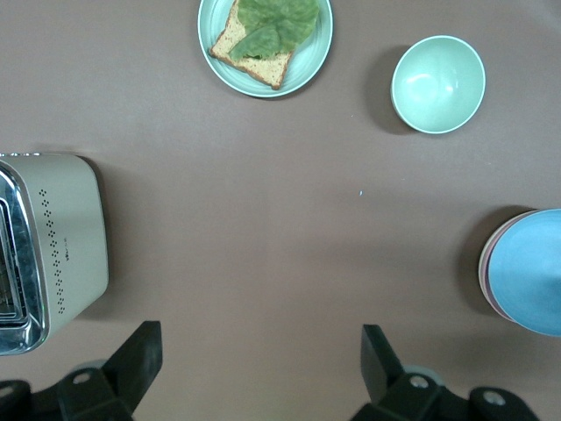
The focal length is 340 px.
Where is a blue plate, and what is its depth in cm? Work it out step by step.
Pixel: (529, 272)
Endpoints: (524, 217), (524, 326)
Size in pixels = 326 - 217 = 109 px
Real size ~ 18.3 cm
Distance = focal length * real size / size in pixels = 340 * 18.3 / 109 = 57.1 cm
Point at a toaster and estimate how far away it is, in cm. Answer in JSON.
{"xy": [53, 245], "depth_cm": 43.3}
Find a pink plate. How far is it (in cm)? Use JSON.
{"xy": [486, 263], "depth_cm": 54.4}
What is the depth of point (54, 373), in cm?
62.5
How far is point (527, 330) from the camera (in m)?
0.612
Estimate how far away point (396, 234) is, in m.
0.578
